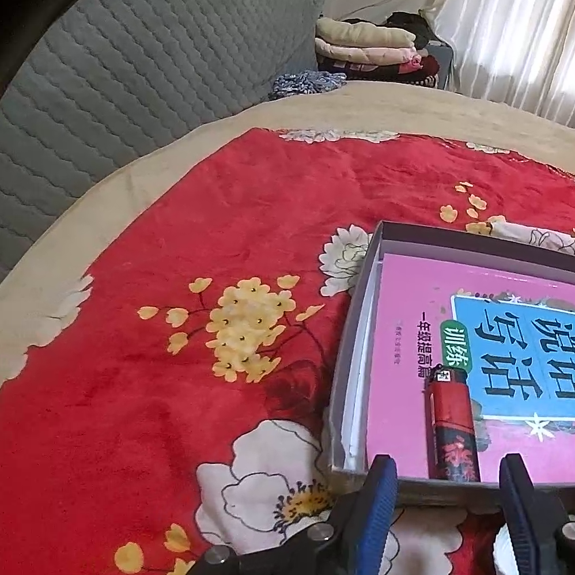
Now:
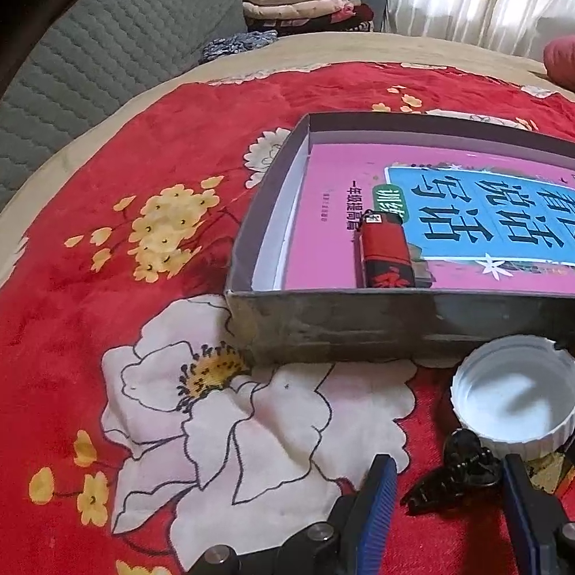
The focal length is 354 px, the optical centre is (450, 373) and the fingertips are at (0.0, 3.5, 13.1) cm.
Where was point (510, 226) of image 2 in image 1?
[558, 380]
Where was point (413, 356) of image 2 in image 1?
[467, 506]
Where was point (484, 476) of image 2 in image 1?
out of view
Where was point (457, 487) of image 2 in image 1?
out of view
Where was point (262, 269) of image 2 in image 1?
[347, 421]
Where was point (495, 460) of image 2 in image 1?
out of view
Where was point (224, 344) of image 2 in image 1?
[316, 482]
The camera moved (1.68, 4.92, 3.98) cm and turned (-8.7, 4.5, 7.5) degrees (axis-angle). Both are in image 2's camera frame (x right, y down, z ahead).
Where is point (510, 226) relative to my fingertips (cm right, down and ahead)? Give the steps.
Same point in image 1: (558, 380)
Lens distortion: too large to triangulate
Depth by eye: about 20.3 cm
Right of the camera: about 3.7 cm
Down from the camera: about -9.1 cm
From the fingertips = (right, down, depth) - fingertips = (3.7, -9.1, 20.3) - (0.0, 3.5, 13.1) = (3.7, -12.6, 7.2) cm
Between the fingers? no
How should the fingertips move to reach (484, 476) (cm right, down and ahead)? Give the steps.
Same point in image 1: out of view, so can't triangulate
Depth by eye: about 11.5 cm
Right of the camera = (x - centre x) * depth / focal length = (484 - 450) * 11.5 / 354 = 1.1 cm
Down from the camera = (y - centre y) * depth / focal length = (476 - 373) * 11.5 / 354 = 3.3 cm
From the fingertips = (right, down, depth) - fingertips = (1.1, 3.3, 11.5) - (0.0, 3.5, 13.1) = (1.1, -0.2, -1.6) cm
Between the fingers? yes
